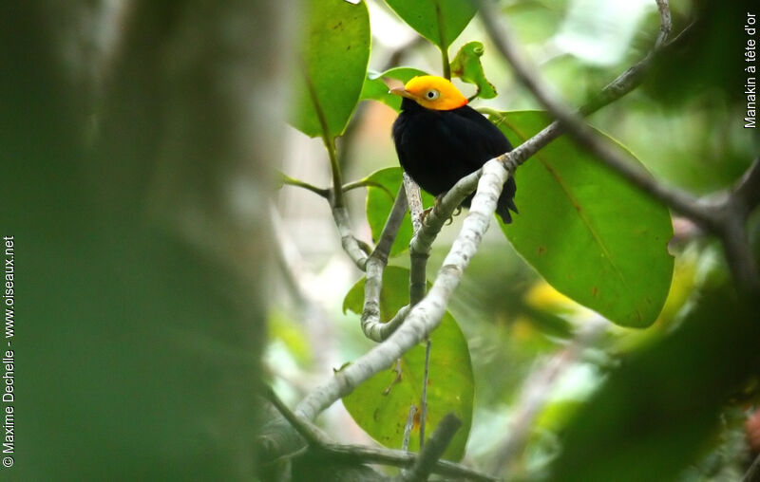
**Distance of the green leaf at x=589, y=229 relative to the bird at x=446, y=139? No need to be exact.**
120 millimetres.

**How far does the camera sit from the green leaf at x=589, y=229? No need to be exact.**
512 millimetres.

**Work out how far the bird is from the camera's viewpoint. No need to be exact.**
609 millimetres.

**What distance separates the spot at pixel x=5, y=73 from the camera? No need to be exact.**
353 millimetres.

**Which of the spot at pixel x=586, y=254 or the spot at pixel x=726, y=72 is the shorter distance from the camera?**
The spot at pixel x=726, y=72.

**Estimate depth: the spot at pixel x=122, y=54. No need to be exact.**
358 millimetres.

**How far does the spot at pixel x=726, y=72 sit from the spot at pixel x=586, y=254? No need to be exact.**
226 millimetres.

